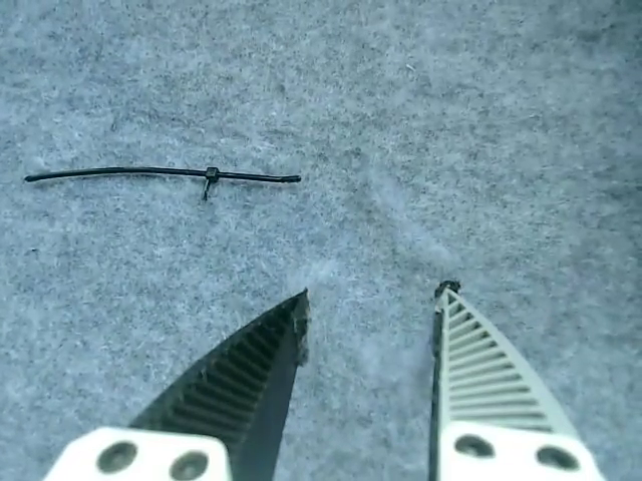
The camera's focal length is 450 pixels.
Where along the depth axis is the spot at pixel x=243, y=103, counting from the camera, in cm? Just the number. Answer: 18.1
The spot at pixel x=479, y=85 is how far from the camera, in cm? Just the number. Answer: 17.4
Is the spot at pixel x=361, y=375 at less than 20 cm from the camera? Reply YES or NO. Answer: YES
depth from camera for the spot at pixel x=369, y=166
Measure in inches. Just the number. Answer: 6.8
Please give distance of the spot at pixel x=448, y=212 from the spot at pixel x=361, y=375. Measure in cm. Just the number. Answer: 6.7
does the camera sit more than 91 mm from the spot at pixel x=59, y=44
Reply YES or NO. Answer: YES
